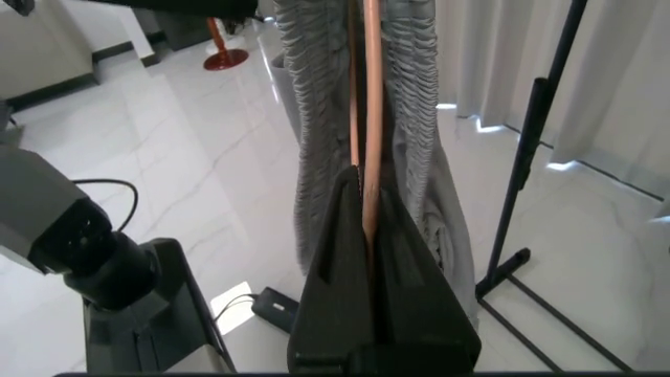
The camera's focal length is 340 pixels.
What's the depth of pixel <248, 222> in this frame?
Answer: 1492 mm
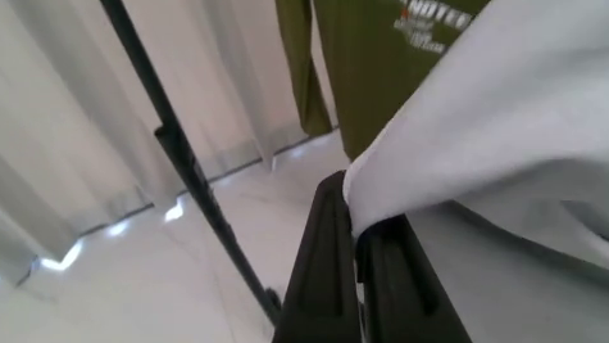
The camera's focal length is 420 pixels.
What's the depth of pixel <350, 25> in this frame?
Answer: 659 mm
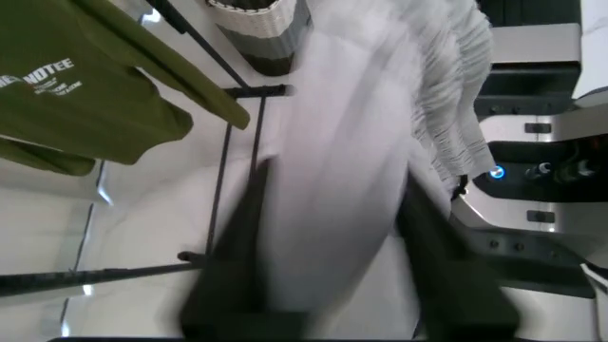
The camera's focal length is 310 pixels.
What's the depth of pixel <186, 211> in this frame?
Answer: 1333 mm
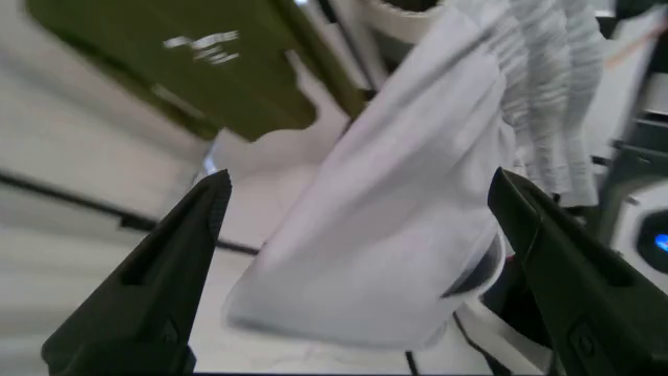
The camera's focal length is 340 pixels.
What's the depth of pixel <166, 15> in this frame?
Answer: 606 mm
